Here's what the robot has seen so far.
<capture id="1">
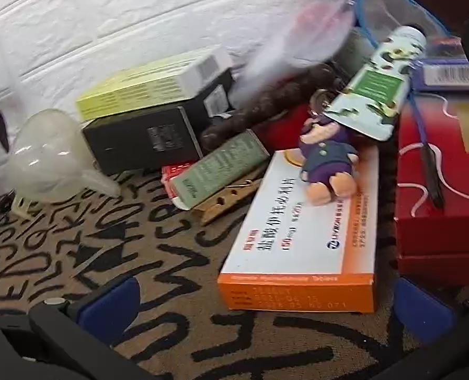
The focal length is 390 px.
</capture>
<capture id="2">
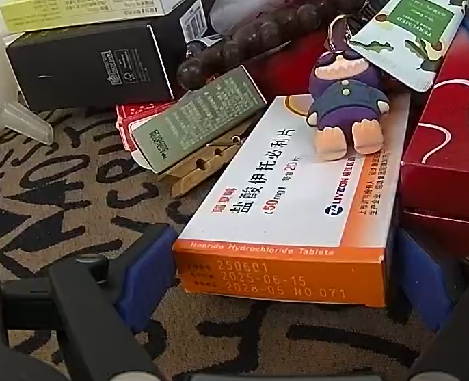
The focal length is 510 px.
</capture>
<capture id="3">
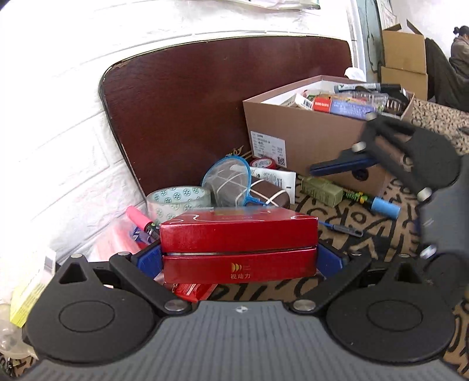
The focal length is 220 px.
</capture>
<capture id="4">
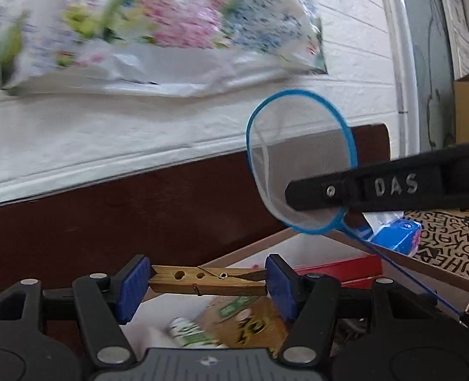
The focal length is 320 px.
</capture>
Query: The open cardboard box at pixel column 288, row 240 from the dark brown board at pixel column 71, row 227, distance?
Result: 28.3 cm.
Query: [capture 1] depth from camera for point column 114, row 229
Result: 26.4 cm.
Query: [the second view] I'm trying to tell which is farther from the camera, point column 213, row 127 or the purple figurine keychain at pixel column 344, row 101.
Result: Point column 213, row 127.
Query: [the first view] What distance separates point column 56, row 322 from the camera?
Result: 8.3 cm.
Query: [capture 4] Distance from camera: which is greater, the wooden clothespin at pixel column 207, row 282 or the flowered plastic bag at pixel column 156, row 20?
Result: The flowered plastic bag.
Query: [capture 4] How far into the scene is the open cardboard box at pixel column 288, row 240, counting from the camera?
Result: 43.2 cm.
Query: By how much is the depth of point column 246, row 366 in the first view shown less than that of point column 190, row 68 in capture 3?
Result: 14.9 cm.
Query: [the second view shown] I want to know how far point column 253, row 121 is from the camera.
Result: 22.8 cm.
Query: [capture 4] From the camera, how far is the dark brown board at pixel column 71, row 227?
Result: 26.5 cm.
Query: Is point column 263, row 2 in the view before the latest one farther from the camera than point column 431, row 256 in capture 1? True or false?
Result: True.
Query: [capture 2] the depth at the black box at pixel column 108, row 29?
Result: 24.1 cm.
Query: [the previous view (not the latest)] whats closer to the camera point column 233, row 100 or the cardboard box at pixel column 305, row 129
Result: The cardboard box at pixel column 305, row 129.
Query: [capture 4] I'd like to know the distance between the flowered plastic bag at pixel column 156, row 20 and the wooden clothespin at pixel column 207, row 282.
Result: 26.3 cm.
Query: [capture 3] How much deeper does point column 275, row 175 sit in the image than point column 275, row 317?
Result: 25.1 cm.
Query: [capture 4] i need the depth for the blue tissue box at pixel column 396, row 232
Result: 48.0 cm.
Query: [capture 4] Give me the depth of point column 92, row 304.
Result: 8.0 cm.
